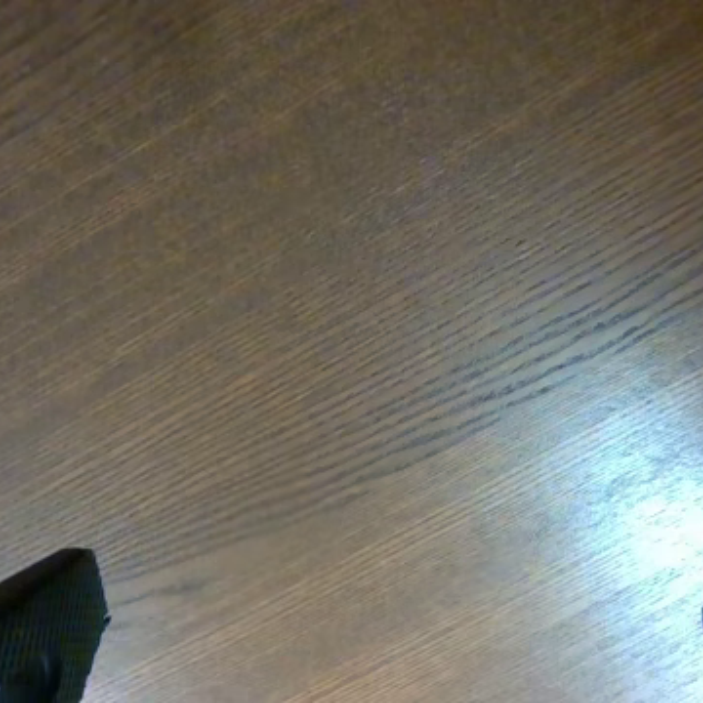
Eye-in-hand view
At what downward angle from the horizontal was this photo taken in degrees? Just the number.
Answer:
73
